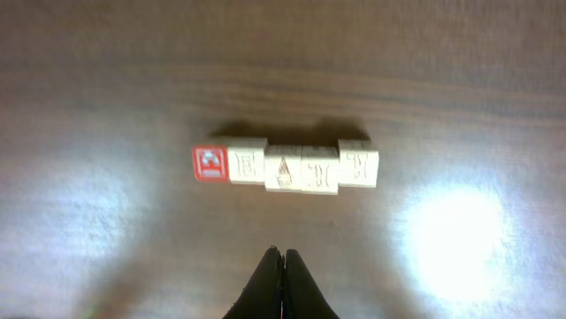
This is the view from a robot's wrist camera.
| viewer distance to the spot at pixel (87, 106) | 27 cm. |
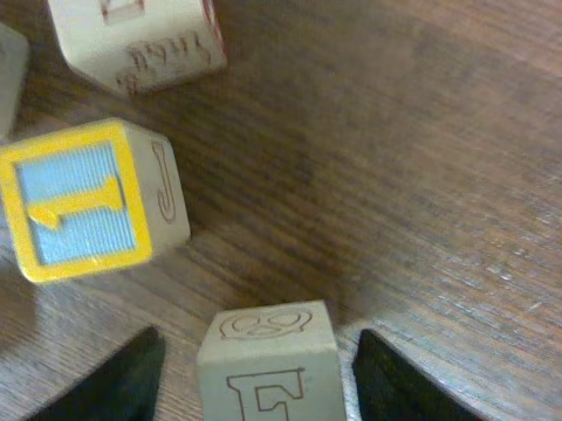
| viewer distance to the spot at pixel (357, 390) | 9 cm. |
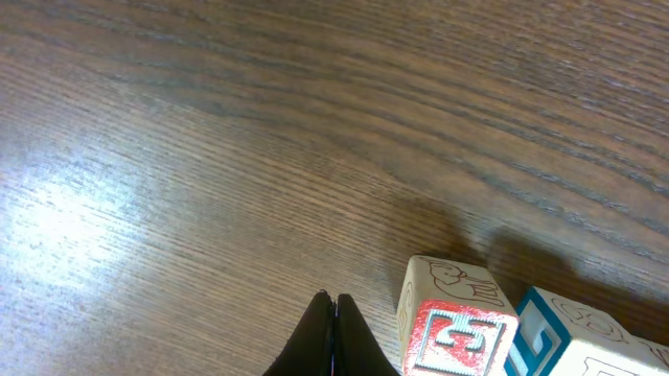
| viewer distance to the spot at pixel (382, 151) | 12 cm. |
